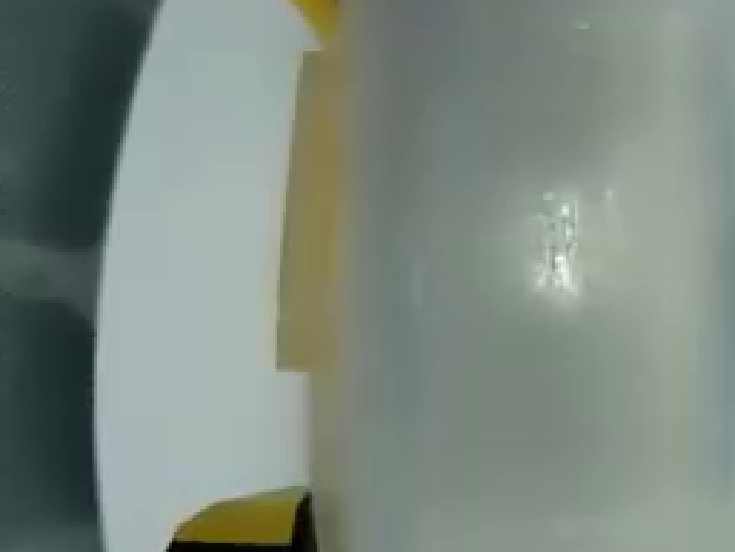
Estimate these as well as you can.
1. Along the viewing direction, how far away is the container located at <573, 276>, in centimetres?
Looks like 11.6 centimetres.
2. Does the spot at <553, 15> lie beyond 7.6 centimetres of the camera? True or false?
true
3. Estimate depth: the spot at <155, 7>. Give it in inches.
8.9 inches, roughly.
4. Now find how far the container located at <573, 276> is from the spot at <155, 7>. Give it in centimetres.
About 20.5 centimetres.
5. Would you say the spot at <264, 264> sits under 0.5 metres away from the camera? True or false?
true
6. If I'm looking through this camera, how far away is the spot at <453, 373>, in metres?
Approximately 0.121 metres.
